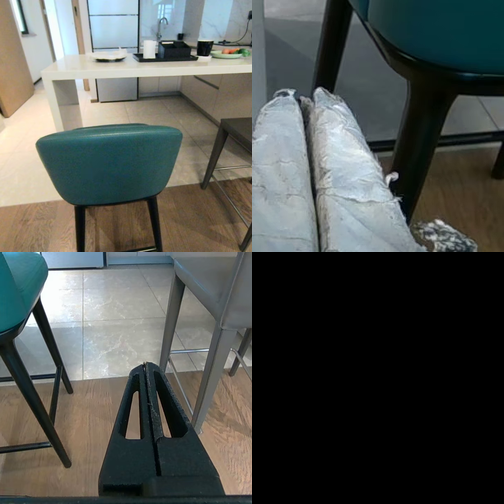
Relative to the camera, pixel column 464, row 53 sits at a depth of 0.431 m.
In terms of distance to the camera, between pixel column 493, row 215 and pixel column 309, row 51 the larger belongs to pixel column 309, row 51.
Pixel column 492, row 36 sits 0.418 m from the camera.
